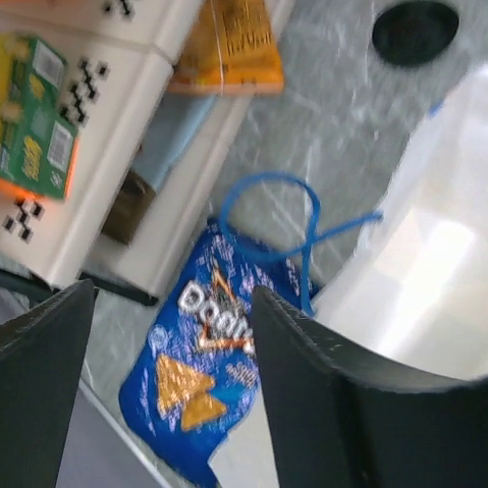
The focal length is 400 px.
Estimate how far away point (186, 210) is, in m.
0.546
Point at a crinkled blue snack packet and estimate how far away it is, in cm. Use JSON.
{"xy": [190, 388], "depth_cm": 48.0}
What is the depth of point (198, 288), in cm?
49.7
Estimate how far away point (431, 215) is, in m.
0.459
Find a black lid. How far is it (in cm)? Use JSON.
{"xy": [414, 32], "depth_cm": 48.2}
